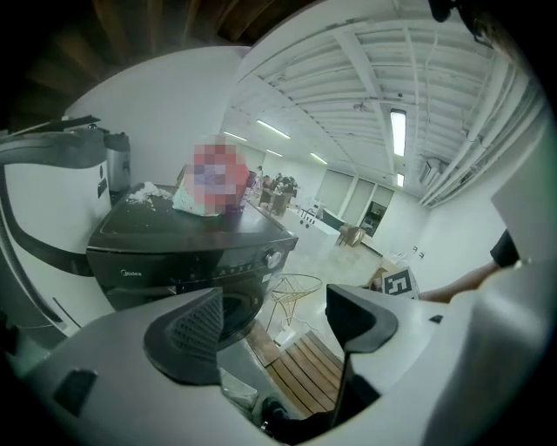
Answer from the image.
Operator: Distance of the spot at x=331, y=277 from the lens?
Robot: Somewhere near 223.7 cm.
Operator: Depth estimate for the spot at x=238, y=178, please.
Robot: Roughly 42.2 cm.
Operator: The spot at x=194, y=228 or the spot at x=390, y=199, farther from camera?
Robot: The spot at x=390, y=199 is further away.
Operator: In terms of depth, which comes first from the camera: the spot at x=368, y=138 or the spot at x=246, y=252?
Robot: The closer one is the spot at x=246, y=252.
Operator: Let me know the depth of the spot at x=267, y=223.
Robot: Looks like 52.7 cm.
